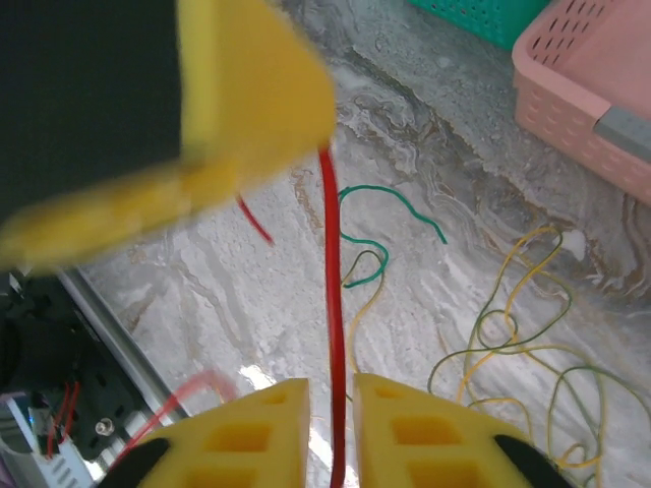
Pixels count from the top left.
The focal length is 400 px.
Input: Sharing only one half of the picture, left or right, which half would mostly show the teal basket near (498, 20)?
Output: right
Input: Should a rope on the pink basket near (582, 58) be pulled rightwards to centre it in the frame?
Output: no
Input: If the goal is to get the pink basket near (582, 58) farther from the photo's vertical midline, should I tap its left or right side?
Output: left
